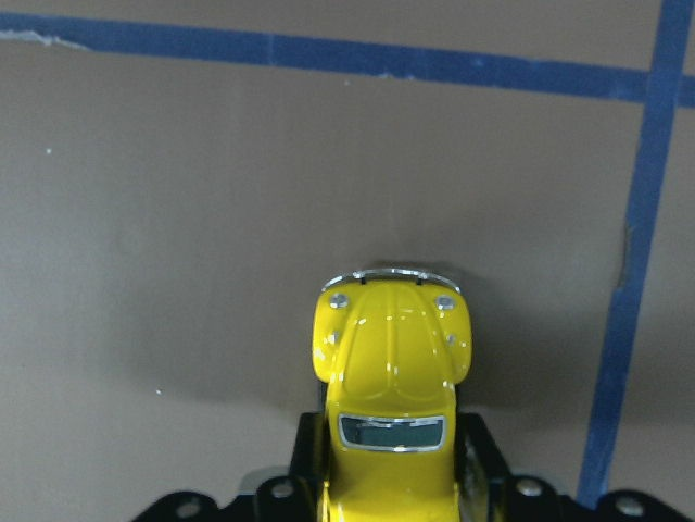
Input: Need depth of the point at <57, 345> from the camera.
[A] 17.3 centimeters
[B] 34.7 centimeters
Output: A
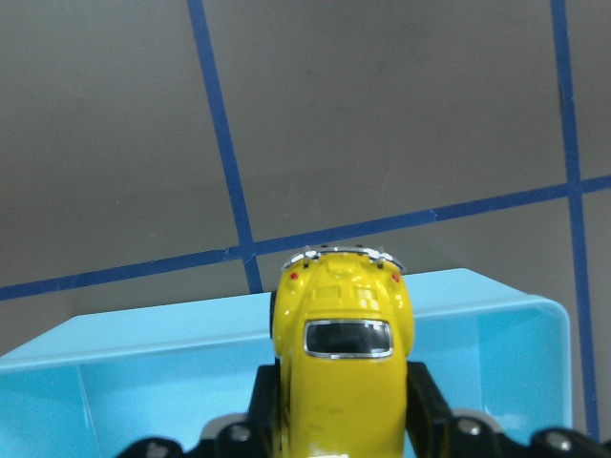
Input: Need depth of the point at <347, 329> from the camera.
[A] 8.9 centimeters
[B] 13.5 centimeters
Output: B
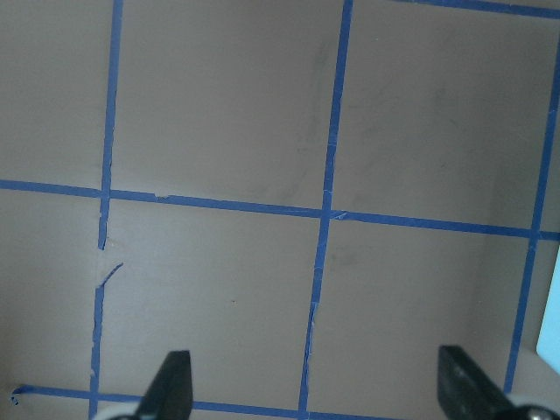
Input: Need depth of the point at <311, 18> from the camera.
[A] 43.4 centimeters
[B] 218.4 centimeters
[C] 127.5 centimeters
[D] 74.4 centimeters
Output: A
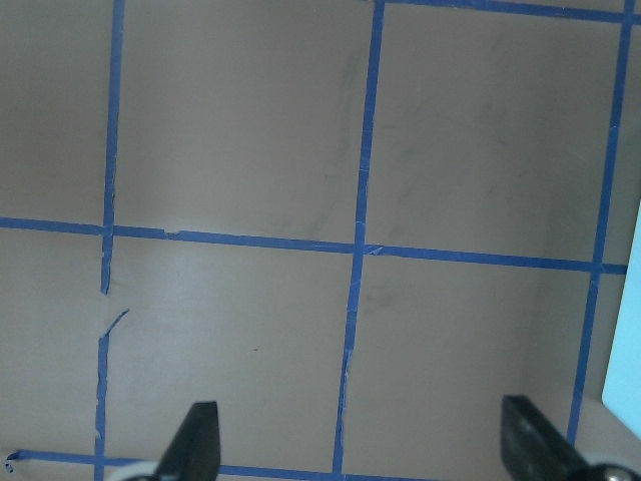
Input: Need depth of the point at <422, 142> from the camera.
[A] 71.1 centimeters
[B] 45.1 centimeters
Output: B
